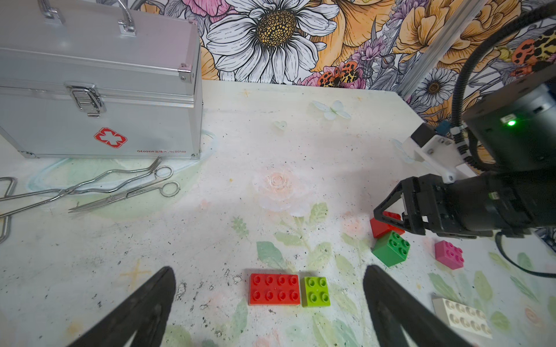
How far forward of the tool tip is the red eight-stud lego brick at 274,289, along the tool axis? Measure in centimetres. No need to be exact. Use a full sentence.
The red eight-stud lego brick at 274,289 lies ahead of the gripper tips, along the gripper axis, by 9 centimetres.

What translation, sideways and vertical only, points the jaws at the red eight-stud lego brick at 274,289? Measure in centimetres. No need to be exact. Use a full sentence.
To point right at the red eight-stud lego brick at 274,289, I need to shift 0 centimetres to the right and 15 centimetres down.

